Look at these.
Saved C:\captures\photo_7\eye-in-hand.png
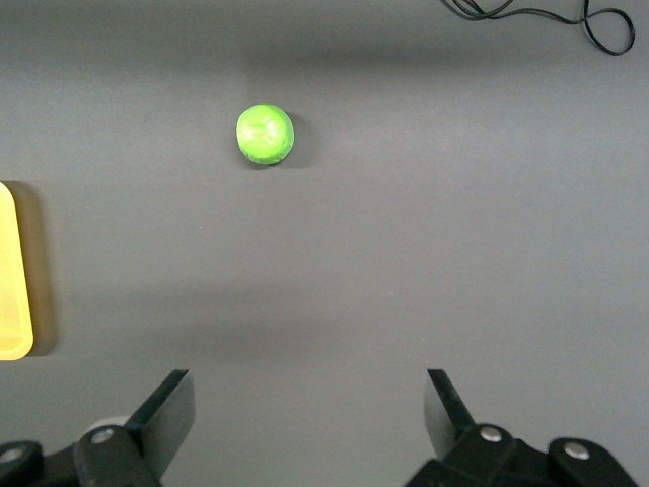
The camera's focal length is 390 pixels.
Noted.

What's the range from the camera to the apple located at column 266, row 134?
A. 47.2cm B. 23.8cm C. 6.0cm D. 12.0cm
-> A.
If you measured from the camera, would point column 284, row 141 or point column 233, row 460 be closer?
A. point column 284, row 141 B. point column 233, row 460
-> A.
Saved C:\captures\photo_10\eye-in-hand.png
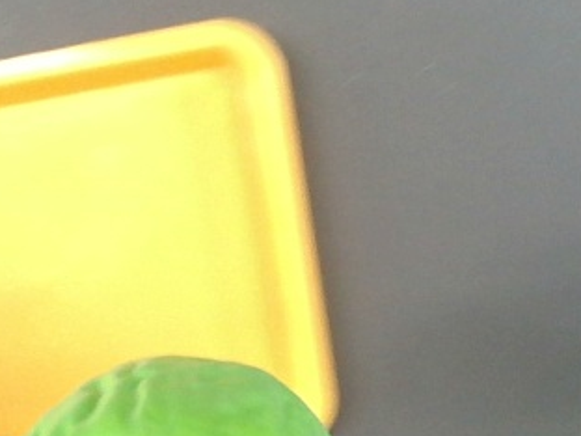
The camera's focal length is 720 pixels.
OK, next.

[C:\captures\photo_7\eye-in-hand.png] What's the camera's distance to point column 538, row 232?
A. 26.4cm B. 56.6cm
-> B.
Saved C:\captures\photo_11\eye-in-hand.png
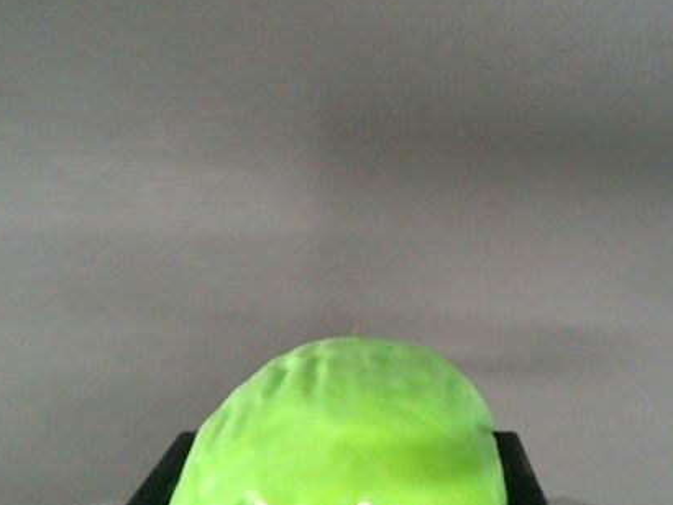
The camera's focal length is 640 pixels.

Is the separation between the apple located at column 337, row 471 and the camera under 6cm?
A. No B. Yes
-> A.
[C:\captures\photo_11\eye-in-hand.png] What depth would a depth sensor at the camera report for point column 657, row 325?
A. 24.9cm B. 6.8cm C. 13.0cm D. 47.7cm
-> A.
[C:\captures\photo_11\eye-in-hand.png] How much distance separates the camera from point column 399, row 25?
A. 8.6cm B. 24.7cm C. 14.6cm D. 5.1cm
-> B.
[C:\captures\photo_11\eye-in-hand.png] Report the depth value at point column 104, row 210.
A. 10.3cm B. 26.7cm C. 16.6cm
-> B.
